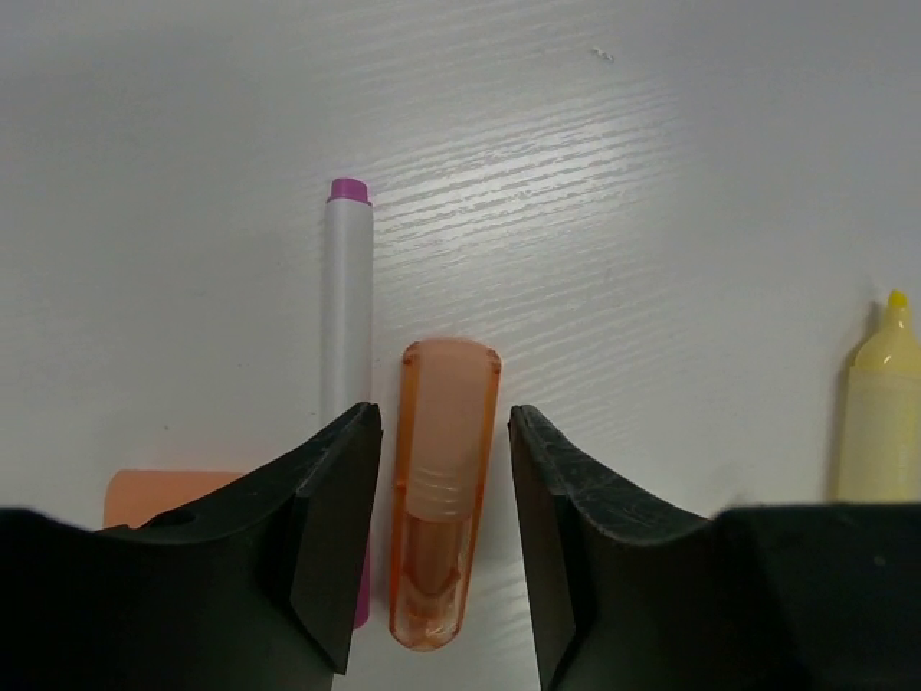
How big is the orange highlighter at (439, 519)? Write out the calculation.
True size ≈ 8.3 cm
Edges: (430, 649), (453, 338)
Size in the image = √((453 − 430)² + (649 − 338)²) = 312 px
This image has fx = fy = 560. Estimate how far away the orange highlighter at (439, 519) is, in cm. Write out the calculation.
Depth = focal length × true size / size in the image = 560 × 8.3 / 312 = 14.9 cm
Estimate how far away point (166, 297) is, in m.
0.15
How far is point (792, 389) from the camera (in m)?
0.17
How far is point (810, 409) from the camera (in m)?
0.17
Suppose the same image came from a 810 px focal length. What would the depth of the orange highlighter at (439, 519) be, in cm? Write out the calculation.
Depth = focal length × true size / size in the image = 810 × 8.3 / 312 = 21.5 cm
